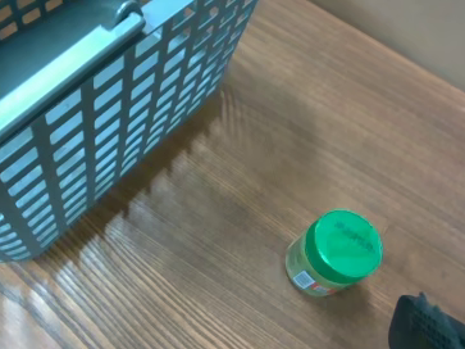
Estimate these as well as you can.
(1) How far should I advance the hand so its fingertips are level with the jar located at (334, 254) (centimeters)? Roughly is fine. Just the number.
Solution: 23
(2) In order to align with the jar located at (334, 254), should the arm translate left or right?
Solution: right
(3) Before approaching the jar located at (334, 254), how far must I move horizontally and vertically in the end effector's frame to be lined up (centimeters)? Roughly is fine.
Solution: 14 right, 16 down
